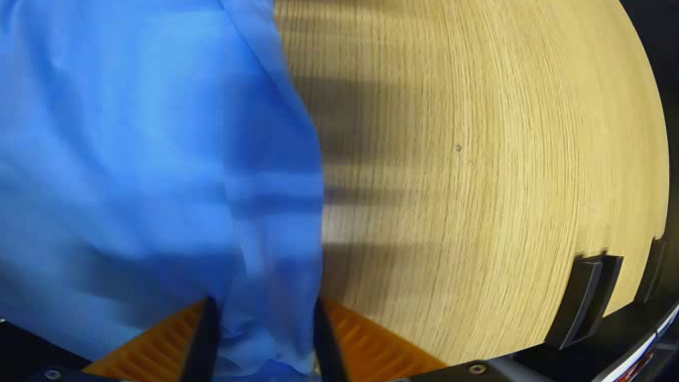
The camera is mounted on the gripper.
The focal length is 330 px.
Could you estimate how far the shirt at x=115, y=128 is from the camera? Round it.
11 centimeters
distance camera the table at x=497, y=98
Round it.
16 centimeters
How far into the scene is point x=276, y=322, counting from the camera? Round it.
13 centimeters
Work out how far point x=458, y=162 is from the camera's viewpoint. Round it.
15 centimeters
how far away is point x=462, y=336 from the camera in this shot
Round it.
15 centimeters
